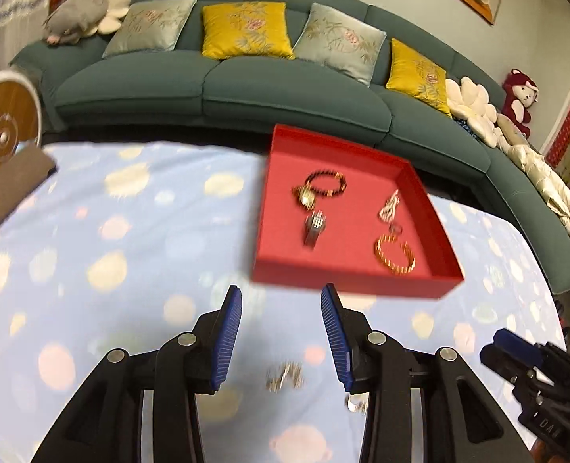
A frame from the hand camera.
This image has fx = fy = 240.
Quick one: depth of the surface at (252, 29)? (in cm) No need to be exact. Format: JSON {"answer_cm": 83}
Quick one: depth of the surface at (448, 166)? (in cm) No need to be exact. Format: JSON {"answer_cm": 93}
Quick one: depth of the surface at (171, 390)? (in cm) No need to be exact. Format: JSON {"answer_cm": 5}
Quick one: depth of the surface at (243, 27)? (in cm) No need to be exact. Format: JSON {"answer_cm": 82}
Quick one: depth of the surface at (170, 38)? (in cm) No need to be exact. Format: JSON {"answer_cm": 78}
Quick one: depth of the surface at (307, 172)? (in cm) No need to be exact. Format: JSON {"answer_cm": 37}
